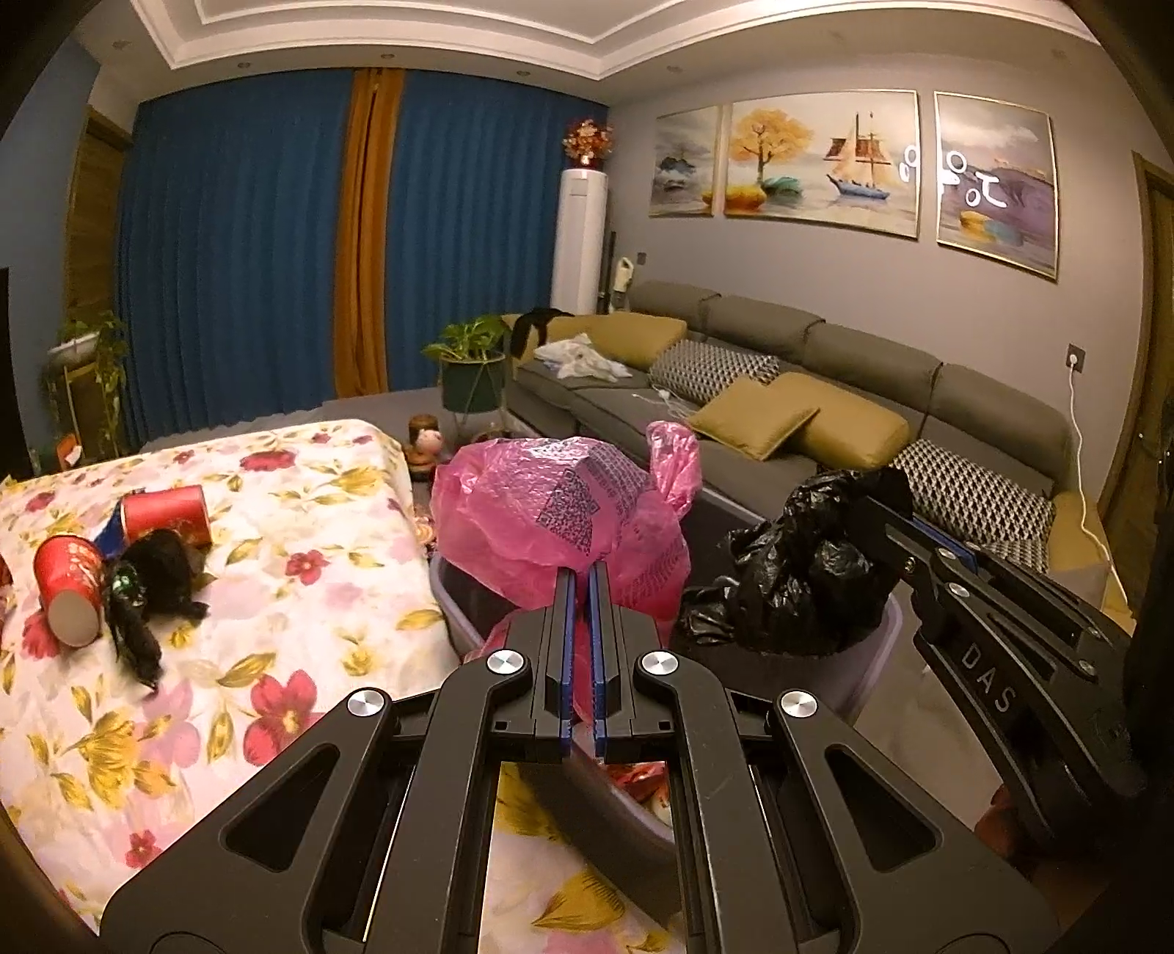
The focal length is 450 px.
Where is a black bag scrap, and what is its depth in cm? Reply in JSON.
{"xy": [800, 591], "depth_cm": 15.2}
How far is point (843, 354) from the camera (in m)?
1.689
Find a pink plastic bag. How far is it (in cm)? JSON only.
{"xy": [519, 511], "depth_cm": 12.2}
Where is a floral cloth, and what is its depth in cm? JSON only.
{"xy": [315, 591], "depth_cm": 27.5}
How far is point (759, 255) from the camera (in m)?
2.151
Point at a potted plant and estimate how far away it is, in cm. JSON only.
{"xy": [470, 352], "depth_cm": 128.0}
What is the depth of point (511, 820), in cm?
15.5
